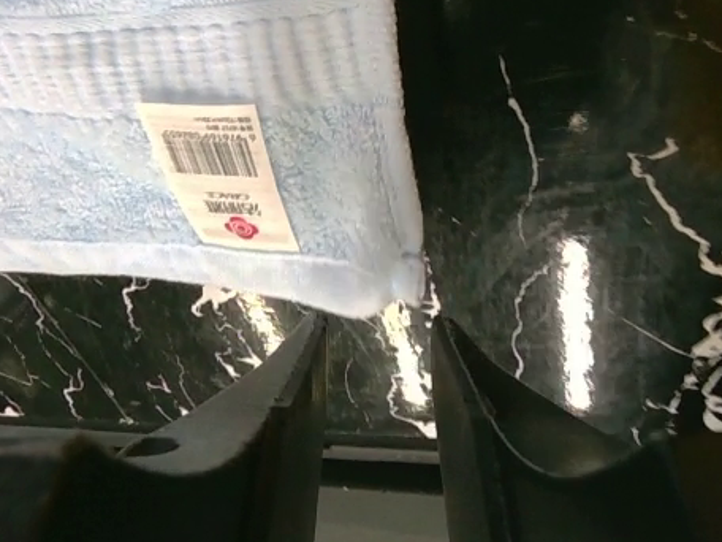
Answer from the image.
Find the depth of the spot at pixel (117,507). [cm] about 4.4 cm
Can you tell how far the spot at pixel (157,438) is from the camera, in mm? about 80 mm
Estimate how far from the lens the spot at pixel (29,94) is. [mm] about 158 mm
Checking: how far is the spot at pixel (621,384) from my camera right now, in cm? about 19.7 cm
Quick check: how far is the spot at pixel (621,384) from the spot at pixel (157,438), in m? about 0.161 m
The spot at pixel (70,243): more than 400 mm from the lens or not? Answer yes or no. no
